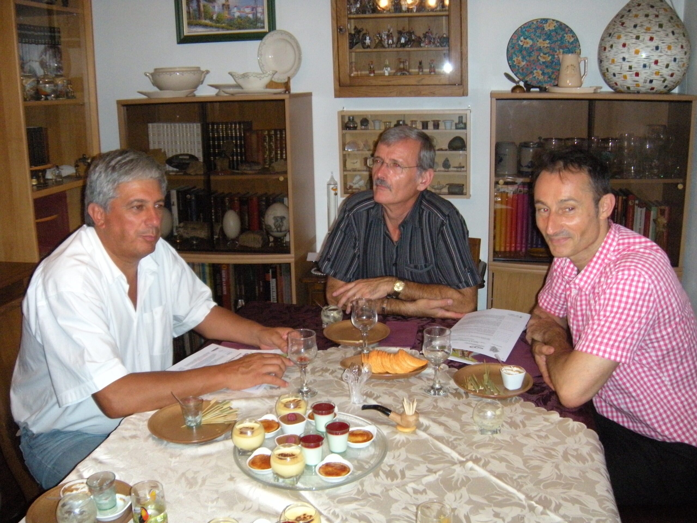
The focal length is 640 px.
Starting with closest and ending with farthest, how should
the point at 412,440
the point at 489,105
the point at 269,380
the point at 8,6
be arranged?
the point at 412,440 < the point at 269,380 < the point at 8,6 < the point at 489,105

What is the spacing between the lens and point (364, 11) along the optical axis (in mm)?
3617

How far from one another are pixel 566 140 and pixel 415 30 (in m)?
1.05

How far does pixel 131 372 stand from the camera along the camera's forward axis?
202 centimetres

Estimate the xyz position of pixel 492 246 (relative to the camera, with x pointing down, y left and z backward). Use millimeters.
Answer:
(-83, -817, -3621)

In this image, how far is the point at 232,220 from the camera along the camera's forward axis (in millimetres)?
3900

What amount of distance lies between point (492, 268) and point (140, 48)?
8.60 feet

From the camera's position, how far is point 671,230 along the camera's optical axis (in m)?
3.48

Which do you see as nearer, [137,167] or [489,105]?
[137,167]

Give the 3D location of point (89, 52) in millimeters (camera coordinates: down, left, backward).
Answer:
(-1224, 1513, -3730)

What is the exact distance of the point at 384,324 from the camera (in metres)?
2.24

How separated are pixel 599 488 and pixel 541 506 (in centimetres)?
15

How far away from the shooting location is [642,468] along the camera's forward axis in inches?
70.1

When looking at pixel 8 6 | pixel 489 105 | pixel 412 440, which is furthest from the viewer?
pixel 489 105

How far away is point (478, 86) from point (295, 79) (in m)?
1.12

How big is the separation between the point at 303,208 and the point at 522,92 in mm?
1418

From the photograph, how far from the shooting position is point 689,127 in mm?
3301

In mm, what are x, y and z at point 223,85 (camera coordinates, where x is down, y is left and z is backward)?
(-1030, 733, -3729)

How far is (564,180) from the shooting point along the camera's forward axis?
1.83 meters

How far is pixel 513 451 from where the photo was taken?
1.44 meters

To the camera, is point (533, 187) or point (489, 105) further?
point (489, 105)

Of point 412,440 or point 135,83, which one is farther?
point 135,83

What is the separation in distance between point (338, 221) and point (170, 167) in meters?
1.51
